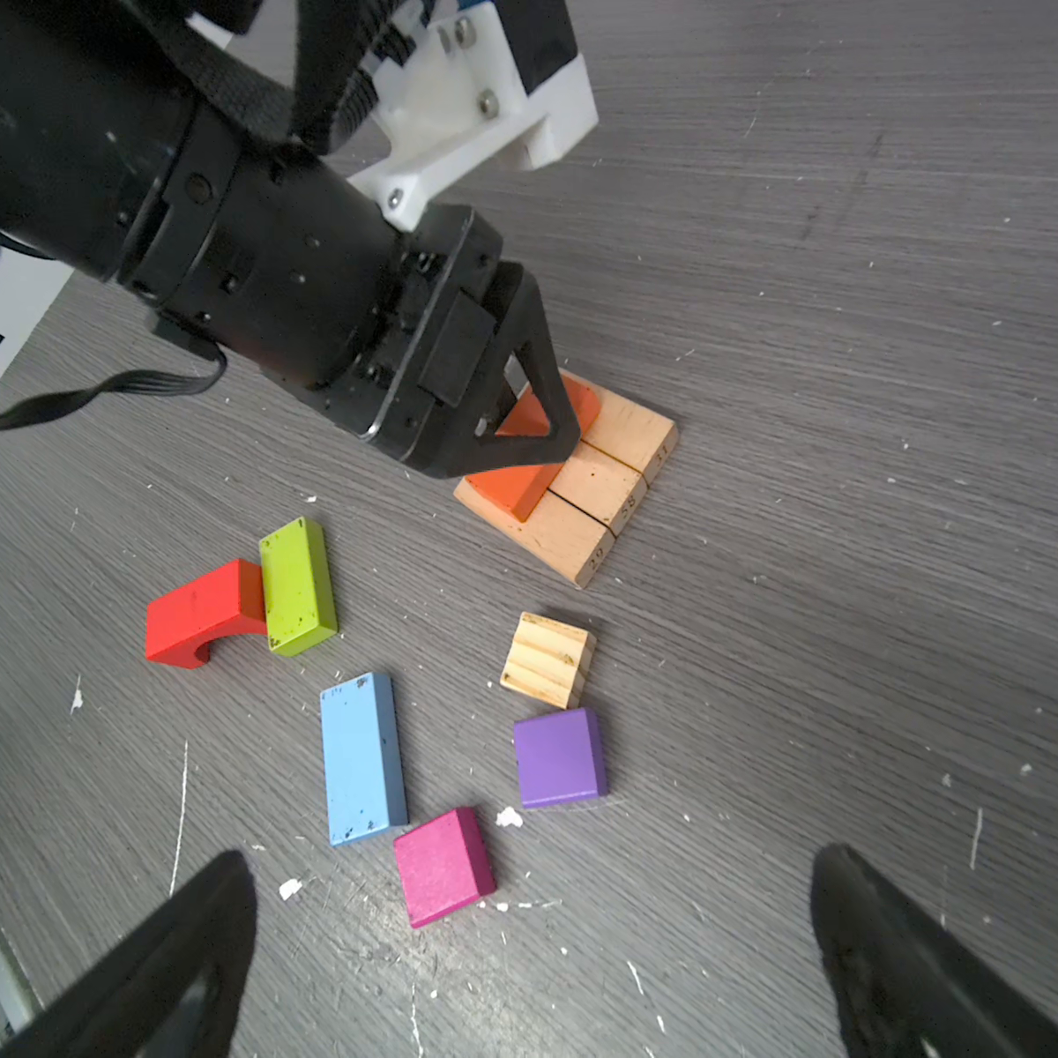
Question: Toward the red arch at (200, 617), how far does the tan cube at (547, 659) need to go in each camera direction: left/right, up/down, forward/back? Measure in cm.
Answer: left 16.8cm; up 0.7cm; forward 5.8cm

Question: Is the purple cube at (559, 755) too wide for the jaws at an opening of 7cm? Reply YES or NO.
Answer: NO

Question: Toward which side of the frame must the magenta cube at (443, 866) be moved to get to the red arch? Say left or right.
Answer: left

